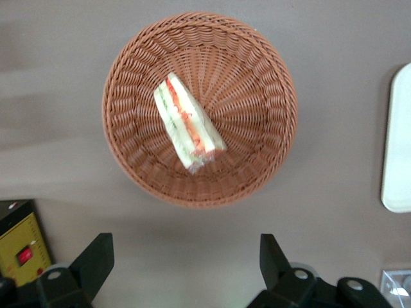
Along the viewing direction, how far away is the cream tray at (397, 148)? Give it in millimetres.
430mm

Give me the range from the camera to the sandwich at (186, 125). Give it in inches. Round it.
13in

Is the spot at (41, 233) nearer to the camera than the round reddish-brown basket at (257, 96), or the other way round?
The round reddish-brown basket at (257, 96)

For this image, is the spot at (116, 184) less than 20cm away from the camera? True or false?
False

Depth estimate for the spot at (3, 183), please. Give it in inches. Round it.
19in

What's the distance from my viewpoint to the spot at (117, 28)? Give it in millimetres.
385mm

